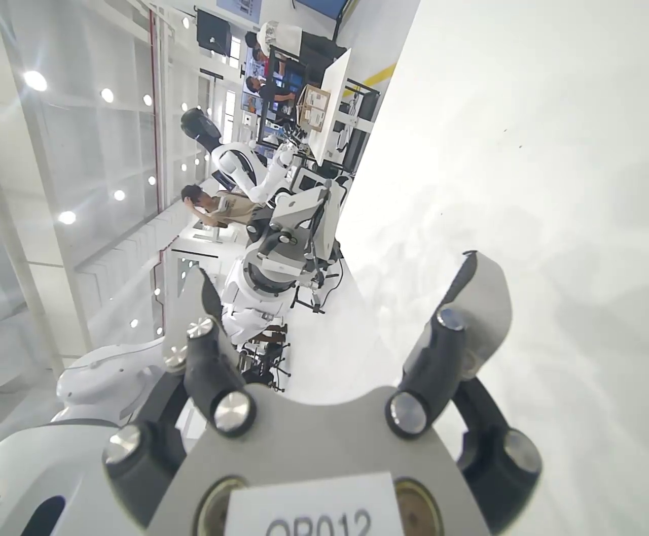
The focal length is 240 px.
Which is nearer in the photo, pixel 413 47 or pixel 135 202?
pixel 413 47

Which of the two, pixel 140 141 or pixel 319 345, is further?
pixel 140 141

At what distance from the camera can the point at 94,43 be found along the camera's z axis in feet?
10.851

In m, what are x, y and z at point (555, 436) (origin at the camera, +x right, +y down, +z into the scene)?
(0.142, 0.112, 0.140)

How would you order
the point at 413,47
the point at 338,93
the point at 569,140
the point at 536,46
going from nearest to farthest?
the point at 569,140 < the point at 536,46 < the point at 413,47 < the point at 338,93

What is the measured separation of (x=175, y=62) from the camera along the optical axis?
4502mm

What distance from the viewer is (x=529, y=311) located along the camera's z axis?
0.167 metres

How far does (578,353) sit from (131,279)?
621.9 centimetres

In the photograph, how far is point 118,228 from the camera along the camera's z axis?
4469mm

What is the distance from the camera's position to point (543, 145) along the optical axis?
0.178 m

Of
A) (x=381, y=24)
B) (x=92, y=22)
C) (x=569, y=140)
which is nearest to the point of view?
(x=569, y=140)

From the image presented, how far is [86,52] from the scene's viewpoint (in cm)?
324.7

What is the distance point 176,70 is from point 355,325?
604.1 centimetres

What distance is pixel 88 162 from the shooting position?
12.091 feet

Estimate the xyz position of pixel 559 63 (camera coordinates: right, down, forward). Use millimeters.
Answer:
(181, -150, 178)

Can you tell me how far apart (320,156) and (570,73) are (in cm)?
136.4

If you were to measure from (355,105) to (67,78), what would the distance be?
409.3 cm

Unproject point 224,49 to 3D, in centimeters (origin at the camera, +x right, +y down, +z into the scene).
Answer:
(-188.1, -374.9, 412.6)

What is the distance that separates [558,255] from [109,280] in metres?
5.926

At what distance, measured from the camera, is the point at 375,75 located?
2181mm

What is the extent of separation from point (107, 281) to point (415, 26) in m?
5.780

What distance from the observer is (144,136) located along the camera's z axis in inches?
180.51

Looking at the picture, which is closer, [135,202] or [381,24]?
[381,24]
